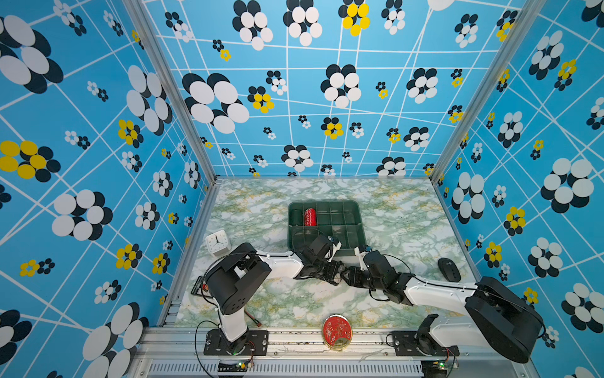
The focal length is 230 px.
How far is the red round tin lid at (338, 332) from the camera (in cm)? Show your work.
Real span ~ 9.7 cm
Opposite edges: (322, 332), (353, 332)
Apparent span = 353 - 322 = 31 px
Distance from the camera = focal length * real span / apparent span = 230 * 9.7 / 31 = 72.0 cm
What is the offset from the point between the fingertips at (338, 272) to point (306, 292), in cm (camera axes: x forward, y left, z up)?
-3.7, 12.1, -6.3
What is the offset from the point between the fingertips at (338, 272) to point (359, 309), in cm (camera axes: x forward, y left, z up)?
-7.5, -6.5, -11.0
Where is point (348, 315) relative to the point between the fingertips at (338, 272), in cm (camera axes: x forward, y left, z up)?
-8.7, -2.5, -12.3
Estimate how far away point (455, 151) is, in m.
1.093
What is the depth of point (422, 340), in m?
0.655
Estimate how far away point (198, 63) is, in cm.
83.4
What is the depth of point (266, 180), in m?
1.217
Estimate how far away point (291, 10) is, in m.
0.730
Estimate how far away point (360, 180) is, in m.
1.217
